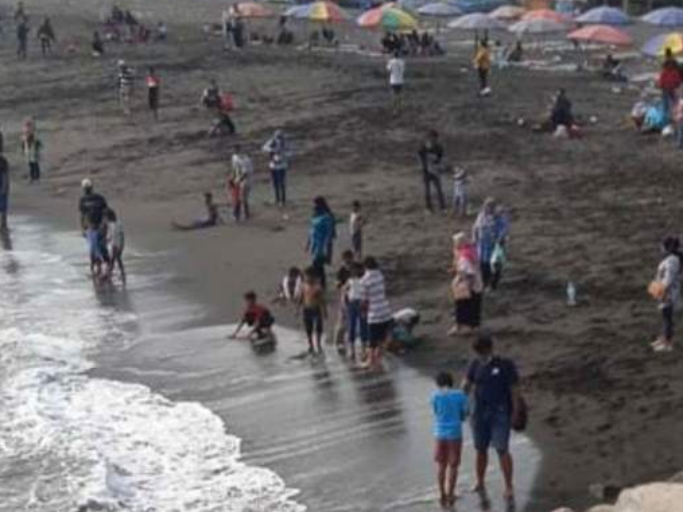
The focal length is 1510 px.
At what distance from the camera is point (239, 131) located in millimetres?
31319

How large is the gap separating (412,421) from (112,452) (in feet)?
9.05

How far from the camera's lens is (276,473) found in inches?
516

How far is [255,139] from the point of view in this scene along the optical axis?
30.3m

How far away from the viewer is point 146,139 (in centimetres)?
3163

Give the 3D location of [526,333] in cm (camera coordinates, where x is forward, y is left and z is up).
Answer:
(1612, -198, -83)

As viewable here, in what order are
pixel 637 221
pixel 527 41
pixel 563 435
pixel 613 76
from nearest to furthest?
1. pixel 563 435
2. pixel 637 221
3. pixel 613 76
4. pixel 527 41

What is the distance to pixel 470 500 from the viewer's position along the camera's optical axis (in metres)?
12.0

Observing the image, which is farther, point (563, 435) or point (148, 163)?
point (148, 163)

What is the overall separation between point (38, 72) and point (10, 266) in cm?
2249

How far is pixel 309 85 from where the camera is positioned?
36.5 metres

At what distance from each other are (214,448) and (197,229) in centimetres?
985

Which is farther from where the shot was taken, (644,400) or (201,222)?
(201,222)

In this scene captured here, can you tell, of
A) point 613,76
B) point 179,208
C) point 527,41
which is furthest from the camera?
point 527,41

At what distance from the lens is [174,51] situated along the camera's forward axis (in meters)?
46.5

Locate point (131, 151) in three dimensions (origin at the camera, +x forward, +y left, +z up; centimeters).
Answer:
(3060, 421, 210)

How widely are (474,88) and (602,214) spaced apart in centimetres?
1440

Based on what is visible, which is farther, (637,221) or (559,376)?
(637,221)

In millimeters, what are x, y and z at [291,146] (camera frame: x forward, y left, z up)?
(28966, 947, 2102)

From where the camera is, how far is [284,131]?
30585 mm

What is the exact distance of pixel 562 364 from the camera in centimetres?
1502

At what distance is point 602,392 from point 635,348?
49.5 inches

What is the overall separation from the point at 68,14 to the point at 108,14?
4079 mm
